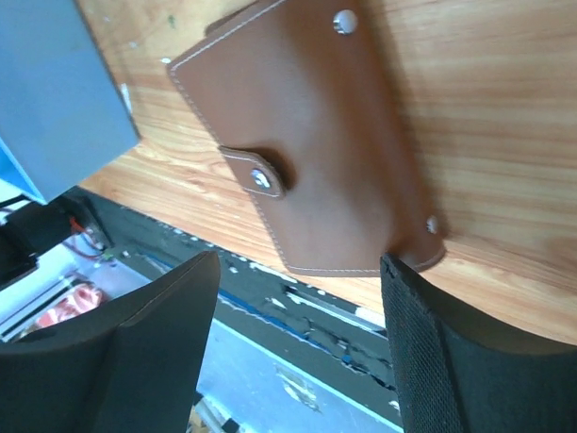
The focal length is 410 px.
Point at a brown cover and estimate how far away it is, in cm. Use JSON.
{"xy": [281, 82], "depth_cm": 12.8}
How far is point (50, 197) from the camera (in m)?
0.232
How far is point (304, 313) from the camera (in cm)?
27.5
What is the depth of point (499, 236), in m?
0.138
